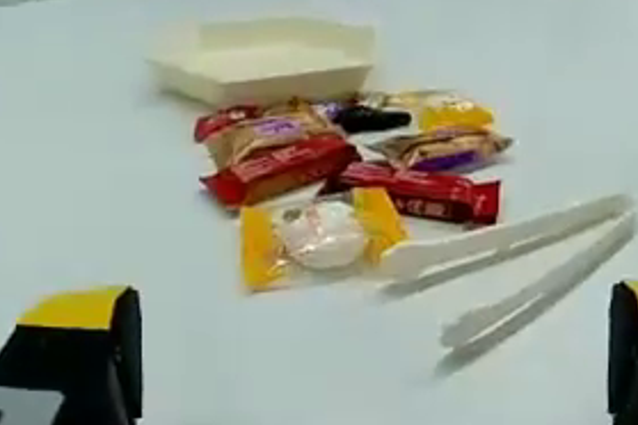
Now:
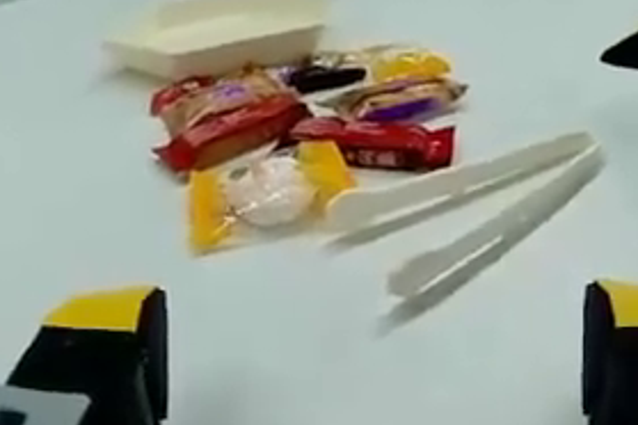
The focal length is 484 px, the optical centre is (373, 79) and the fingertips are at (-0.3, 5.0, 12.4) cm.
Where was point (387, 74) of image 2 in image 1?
[433, 122]
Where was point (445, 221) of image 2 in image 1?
[490, 275]
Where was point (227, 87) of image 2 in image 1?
[275, 122]
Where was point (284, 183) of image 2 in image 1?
[338, 229]
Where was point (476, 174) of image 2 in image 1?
[521, 231]
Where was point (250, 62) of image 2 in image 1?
[296, 96]
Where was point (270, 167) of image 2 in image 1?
[324, 212]
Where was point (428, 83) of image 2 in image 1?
[474, 134]
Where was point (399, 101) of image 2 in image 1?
[446, 152]
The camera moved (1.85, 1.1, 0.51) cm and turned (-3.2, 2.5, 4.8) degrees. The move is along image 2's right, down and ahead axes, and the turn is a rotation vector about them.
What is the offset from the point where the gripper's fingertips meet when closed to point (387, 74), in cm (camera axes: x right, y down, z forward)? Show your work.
Same point in image 1: (433, 122)
Lens distortion: small
Without the rotation = (433, 122) rotated by (3.2, -2.5, -4.8) degrees = (414, 91)
Shift in x = 414 - 387 = 27 px
Pixels from centre = 414 - 373 = 41 px
Depth = (focal length · move right - pixels from centre · move ahead) / shift = (484 · 1.85 - 41 · 0.51) / 27 = (895.4 - 20.91) / 27 = 874.49 / 27 = 32.4 cm
Right of the camera = (x - centre x) · depth / focal length = (387 - 373) · 32.4 / 484 = 0.9 cm
Down from the camera = (y - centre y) · depth / focal length = (74 - 79) · 32.4 / 484 = -0.3 cm
Offset = (right, down, depth) - fingertips = (0.9, -0.3, 32.4) - (-0.3, 5.0, 12.4) = (1.2, -5.3, 20.0) cm
Between the fingers? no
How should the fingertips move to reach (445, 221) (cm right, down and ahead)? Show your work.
Same point in image 1: (490, 275)
Lens distortion: too large to triangulate
Depth by eye ≈ 19.6 cm
Right of the camera ≈ 3.1 cm
Down from the camera ≈ 5.9 cm
Offset = (right, down, depth) - fingertips = (3.1, 5.9, 19.6) - (-0.3, 5.0, 12.4) = (3.4, 0.9, 7.2) cm
Between the fingers? no
